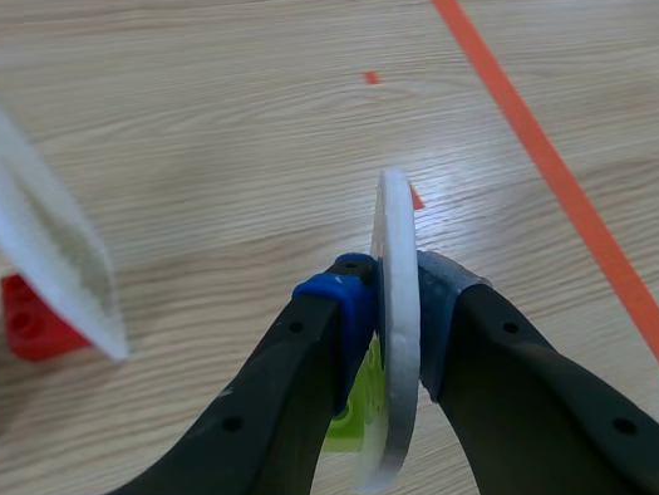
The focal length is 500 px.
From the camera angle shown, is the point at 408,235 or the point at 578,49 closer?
the point at 408,235

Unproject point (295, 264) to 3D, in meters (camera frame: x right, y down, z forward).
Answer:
(-0.016, 0.008, 0.231)

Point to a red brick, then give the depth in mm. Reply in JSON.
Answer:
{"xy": [29, 320], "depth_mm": 193}

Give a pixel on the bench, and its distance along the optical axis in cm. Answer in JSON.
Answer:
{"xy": [220, 94], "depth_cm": 27.3}

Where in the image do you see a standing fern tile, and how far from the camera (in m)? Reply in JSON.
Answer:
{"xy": [32, 239], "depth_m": 0.142}

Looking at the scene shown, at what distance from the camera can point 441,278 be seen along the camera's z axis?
13.2 cm

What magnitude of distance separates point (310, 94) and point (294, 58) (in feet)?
0.098

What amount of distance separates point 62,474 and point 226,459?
0.143m

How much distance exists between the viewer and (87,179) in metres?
0.239

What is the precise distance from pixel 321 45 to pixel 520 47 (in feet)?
0.441

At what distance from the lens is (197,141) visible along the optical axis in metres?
0.257

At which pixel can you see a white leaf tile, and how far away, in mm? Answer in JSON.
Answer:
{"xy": [396, 358], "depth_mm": 116}

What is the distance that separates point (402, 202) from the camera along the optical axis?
0.133m

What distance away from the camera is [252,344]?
21.1cm

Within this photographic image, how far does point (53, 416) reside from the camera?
189 millimetres

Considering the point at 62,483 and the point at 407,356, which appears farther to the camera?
the point at 62,483

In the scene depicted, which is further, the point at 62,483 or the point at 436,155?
the point at 436,155

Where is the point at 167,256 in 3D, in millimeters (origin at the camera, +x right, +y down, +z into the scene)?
(-73, 4, 225)

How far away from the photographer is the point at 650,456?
0.071m

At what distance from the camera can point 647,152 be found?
29.4cm

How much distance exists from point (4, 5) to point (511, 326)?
1.053 feet
